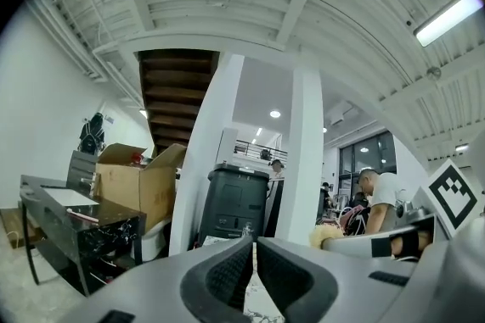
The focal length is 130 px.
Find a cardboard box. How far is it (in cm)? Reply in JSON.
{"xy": [137, 181], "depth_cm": 64.5}
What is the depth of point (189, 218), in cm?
108.1
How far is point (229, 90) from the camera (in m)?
1.734
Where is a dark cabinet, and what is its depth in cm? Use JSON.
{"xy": [235, 202], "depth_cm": 106.5}
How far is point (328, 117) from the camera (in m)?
4.490
